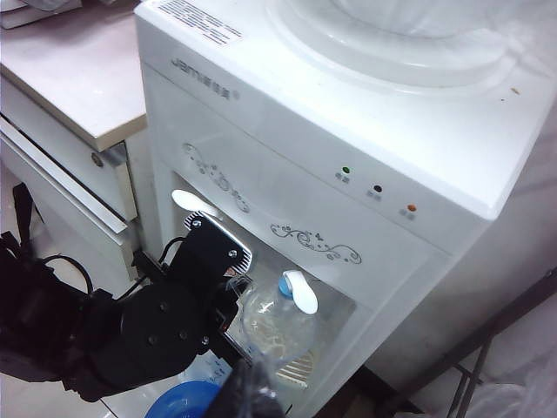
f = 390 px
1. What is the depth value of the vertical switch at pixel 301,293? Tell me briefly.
That's 35.3 cm.
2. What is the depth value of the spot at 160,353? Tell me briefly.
Estimated at 26.6 cm.
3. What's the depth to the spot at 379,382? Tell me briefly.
99.7 cm.
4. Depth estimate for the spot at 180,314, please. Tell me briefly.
30.1 cm from the camera.
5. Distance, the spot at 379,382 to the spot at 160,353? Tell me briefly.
roughly 87.0 cm
